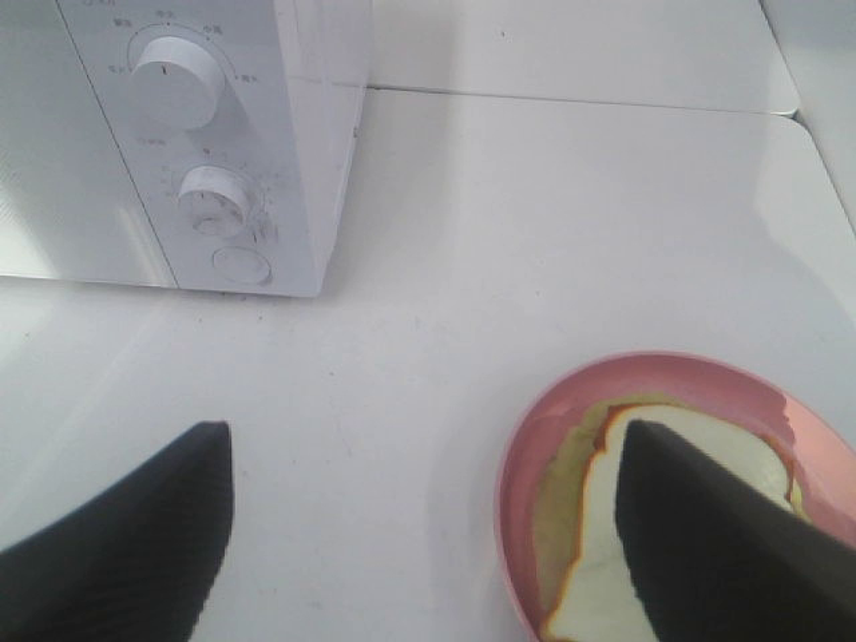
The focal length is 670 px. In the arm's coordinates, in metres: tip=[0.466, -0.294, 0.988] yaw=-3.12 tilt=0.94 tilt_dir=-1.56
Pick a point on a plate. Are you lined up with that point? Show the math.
Plate: pixel (538, 443)
Where the gripper would land if it went straight down: (404, 636)
Gap right in the picture ≈ 0.075 m
Gap up in the picture ≈ 0.096 m
Picture right, in the arm's axes = (cos(yaw), sin(yaw)) = (cos(-3.12), sin(-3.12)) = (-1.000, -0.022)
Picture up, in the arm's axes = (-sin(yaw), cos(yaw)) = (0.022, -1.000)
Move = gap right · picture right + gap up · picture up = 0.075 · (-1.000, -0.022) + 0.096 · (0.022, -1.000) = (-0.073, -0.098) m
Target = tip + move = (0.466, -0.294) + (-0.073, -0.098) = (0.393, -0.392) m
Distance to move = √((-0.073)² + (-0.098)²) = 0.122 m
Lined up (within 0.02 m)? 0.122 ≥ 0.02, so no
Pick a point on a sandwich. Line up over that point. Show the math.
Sandwich: pixel (587, 579)
Where the gripper would land if it went straight down: (404, 636)
Gap right in the picture ≈ 0.083 m
Gap up in the picture ≈ 0.018 m
Picture right, in the arm's axes = (cos(yaw), sin(yaw)) = (cos(-3.12), sin(-3.12)) = (-1.000, -0.022)
Picture up, in the arm's axes = (-sin(yaw), cos(yaw)) = (0.022, -1.000)
Move = gap right · picture right + gap up · picture up = 0.083 · (-1.000, -0.022) + 0.018 · (0.022, -1.000) = (-0.083, -0.020) m
Target = tip + move = (0.466, -0.294) + (-0.083, -0.020) = (0.383, -0.314) m
Distance to move = √((-0.083)² + (-0.020)²) = 0.085 m
Lined up before the move (within 0.02 m)? 0.085 ≥ 0.02, so no
